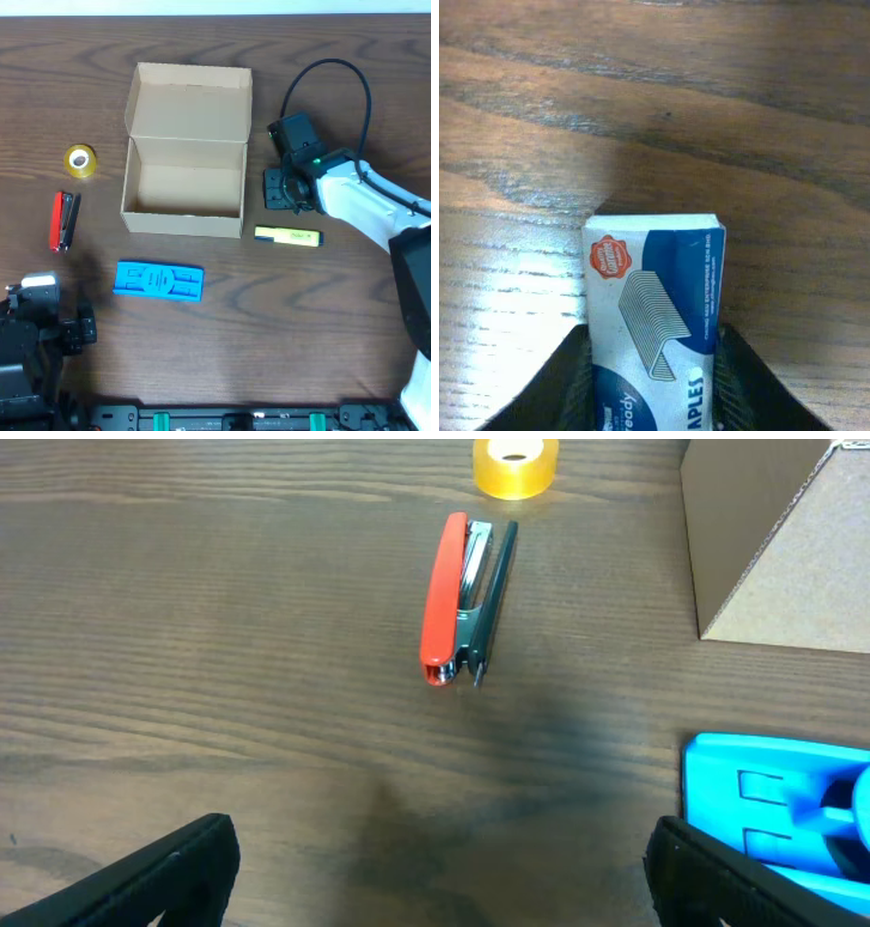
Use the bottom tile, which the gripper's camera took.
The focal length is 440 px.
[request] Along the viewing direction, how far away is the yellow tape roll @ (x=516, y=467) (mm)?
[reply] 258
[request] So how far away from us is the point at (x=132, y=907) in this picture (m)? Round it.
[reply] 0.07
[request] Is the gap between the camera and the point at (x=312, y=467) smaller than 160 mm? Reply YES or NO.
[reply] NO
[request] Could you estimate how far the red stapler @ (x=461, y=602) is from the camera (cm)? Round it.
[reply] 21
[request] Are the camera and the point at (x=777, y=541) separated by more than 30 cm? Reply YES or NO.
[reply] NO
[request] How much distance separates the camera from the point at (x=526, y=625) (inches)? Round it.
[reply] 9
